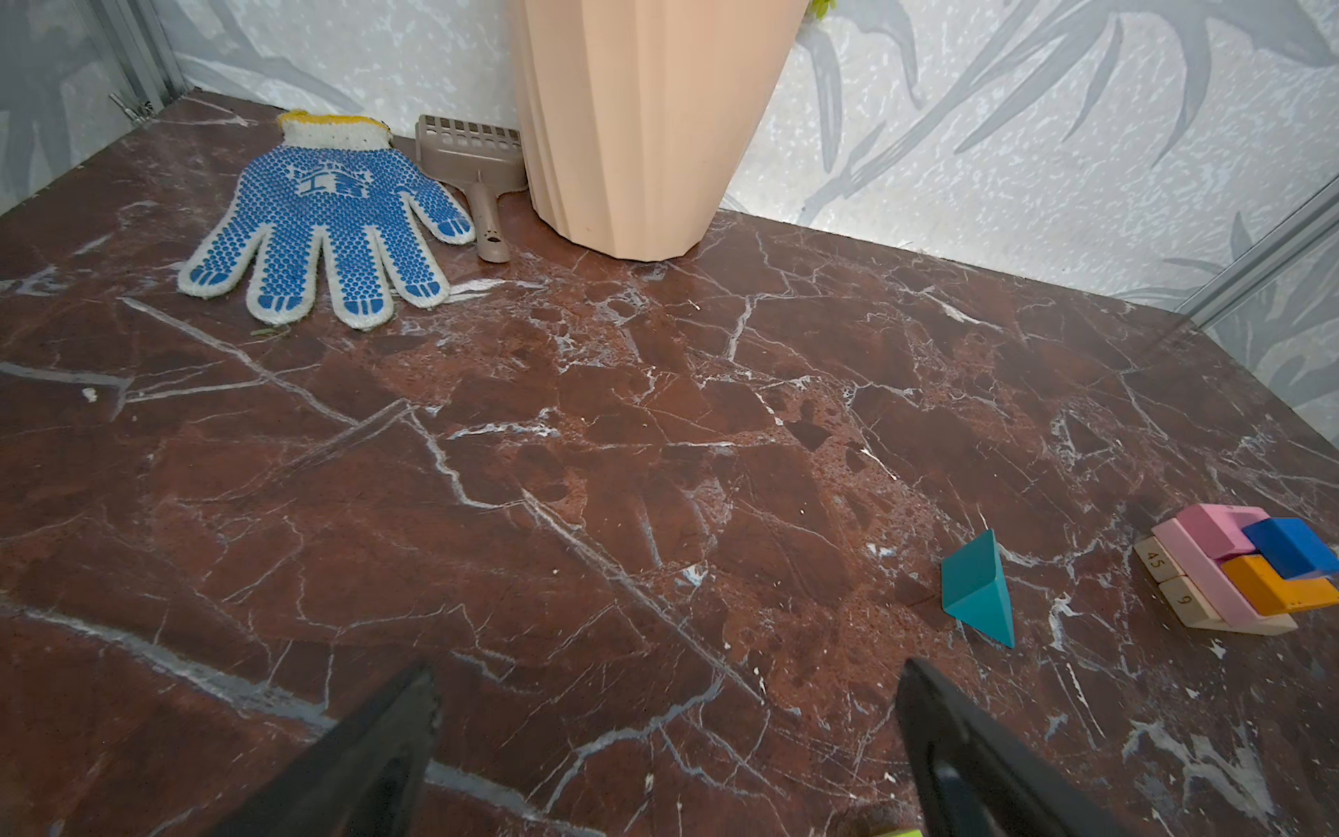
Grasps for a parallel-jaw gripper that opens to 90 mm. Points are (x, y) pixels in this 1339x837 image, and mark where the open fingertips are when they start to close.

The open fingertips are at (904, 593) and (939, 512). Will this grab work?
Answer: No

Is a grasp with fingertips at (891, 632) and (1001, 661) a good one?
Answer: No

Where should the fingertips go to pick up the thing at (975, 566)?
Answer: [[929, 599], [1028, 617]]

